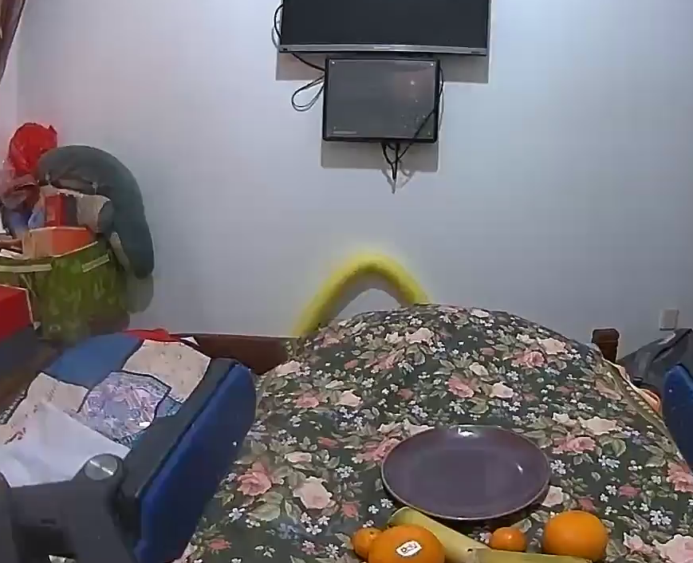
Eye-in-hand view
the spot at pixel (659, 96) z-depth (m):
1.52
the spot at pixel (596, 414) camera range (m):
0.67
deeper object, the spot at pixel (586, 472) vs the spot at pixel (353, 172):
spot at pixel (353, 172)
